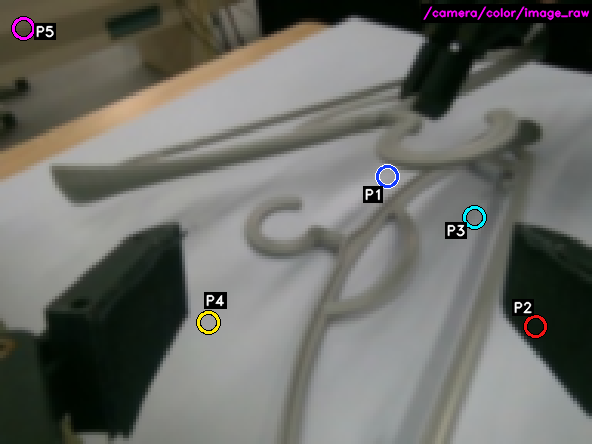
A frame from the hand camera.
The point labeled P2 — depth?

9 centimetres or so.

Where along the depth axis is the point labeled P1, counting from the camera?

About 36 centimetres.

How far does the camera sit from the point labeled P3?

Estimated at 32 centimetres.

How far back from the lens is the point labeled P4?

The depth is 26 centimetres.

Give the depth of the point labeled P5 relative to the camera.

It's 116 centimetres away.

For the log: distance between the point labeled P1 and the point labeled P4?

I'd say 20 centimetres.

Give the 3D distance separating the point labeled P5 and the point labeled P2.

Looks like 149 centimetres.

